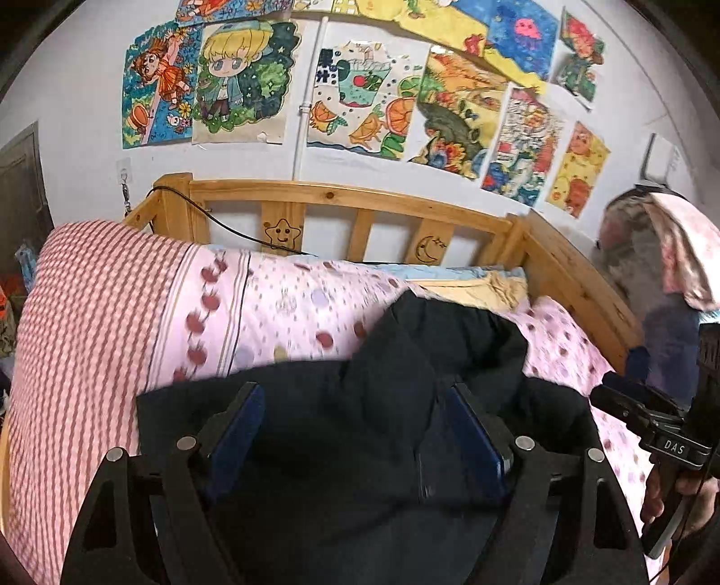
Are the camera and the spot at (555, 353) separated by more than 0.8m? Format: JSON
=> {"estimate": false}
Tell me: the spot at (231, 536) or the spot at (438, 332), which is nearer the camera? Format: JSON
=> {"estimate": "spot at (231, 536)"}
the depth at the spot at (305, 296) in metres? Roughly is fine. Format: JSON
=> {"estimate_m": 0.28}
